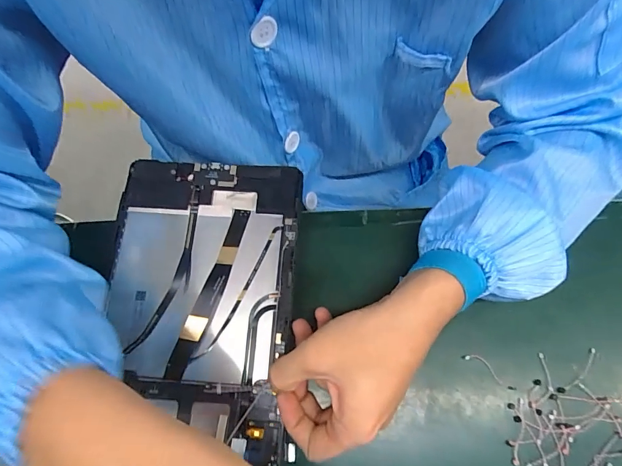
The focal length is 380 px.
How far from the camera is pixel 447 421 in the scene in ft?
0.923

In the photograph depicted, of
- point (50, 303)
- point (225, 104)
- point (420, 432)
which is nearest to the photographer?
point (50, 303)

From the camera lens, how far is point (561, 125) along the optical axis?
28.2 cm

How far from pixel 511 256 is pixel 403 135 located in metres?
0.179

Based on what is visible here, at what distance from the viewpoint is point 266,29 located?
0.258 metres

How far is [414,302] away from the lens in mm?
229

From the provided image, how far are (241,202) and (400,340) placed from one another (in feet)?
0.577

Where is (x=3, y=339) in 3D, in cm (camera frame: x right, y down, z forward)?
(-13.5, 4.7, 16.9)

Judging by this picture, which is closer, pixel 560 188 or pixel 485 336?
pixel 560 188

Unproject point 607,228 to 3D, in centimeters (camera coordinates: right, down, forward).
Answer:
(26.9, -0.4, 33.3)

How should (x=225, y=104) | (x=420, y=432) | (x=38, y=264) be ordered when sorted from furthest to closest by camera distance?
(x=225, y=104) → (x=420, y=432) → (x=38, y=264)

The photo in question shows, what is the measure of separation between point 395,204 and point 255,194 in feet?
0.714

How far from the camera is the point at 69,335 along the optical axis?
185 mm

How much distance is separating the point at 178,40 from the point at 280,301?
7.80 inches

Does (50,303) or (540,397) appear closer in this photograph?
(50,303)

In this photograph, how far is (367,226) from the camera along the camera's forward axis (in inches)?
13.35

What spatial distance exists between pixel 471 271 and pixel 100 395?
0.216m

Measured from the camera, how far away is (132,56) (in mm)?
251

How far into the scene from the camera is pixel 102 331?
0.671 feet

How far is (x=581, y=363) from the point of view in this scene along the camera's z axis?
0.291m

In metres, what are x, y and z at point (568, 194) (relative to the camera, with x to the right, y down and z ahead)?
(0.186, -0.027, 0.267)

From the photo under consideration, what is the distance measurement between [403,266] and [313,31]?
0.190 metres

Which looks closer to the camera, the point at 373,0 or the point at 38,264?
the point at 38,264
